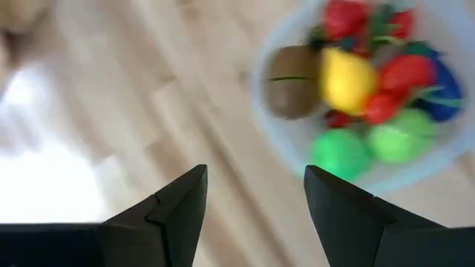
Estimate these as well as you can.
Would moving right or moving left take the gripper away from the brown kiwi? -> left
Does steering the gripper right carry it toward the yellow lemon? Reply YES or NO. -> YES
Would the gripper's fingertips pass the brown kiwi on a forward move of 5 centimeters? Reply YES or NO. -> NO
